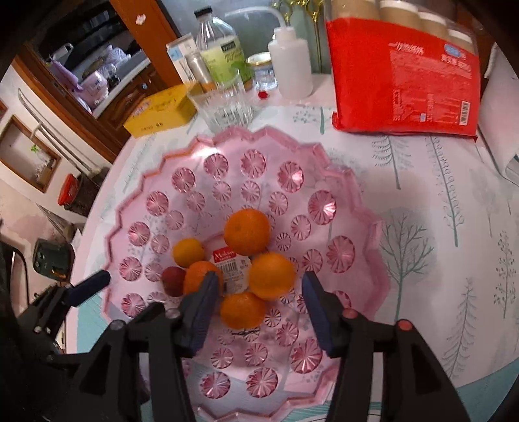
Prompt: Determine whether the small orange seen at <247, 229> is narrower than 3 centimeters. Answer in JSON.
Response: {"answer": false}

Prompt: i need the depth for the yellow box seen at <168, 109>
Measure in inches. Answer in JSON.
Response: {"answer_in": 11.7}

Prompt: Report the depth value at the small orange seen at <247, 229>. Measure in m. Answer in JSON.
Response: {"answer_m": 0.178}

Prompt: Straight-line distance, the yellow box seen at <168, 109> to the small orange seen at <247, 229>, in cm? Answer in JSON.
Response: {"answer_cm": 29.7}

